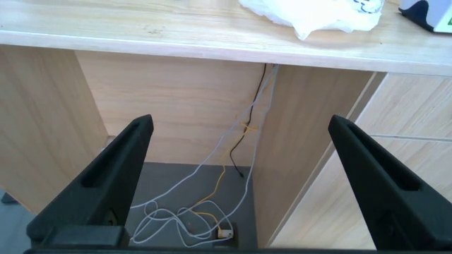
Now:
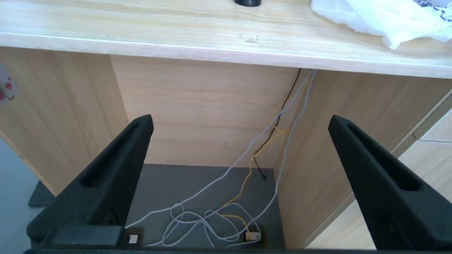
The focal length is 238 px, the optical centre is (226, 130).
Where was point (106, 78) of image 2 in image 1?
[70, 74]
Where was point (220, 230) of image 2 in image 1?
[192, 227]
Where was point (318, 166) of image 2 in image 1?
[280, 163]
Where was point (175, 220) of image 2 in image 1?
[148, 217]
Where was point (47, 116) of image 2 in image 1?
out of view
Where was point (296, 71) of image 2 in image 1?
[262, 67]
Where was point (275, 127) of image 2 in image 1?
[246, 124]
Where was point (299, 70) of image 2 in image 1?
[265, 65]
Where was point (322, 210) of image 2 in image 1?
[282, 207]
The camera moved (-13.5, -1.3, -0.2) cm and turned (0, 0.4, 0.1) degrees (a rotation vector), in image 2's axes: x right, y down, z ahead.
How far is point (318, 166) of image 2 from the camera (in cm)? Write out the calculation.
In image 1: (280, 163)
Lens distortion: small
Corrected for the turn = (280, 163) rotated by (0, -0.4, -0.1) degrees = (278, 163)
Shift in x = 278 − 318 = -40 px
Pixels from centre = 278 − 226 = 52 px
Depth = (focal length × move right − pixels from centre × move ahead) / shift = (238 × (-13.5) − 52 × (-0.2)) / (-40) = (-3213 − (-10.4)) / (-40) = -3202.6 / (-40) = 80.1 cm
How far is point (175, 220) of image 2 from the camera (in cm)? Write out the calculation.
In image 1: (148, 217)
Lens distortion: small
Corrected for the turn = (148, 217) rotated by (0, -0.4, -0.1) degrees = (146, 217)
Shift in x = 146 − 175 = -29 px
Pixels from centre = 146 − 226 = -80 px
Depth = (focal length × move right − pixels from centre × move ahead) / shift = (238 × (-13.5) − (-80) × (-0.2)) / (-29) = (-3213 − 16) / (-29) = -3229 / (-29) = 111.3 cm
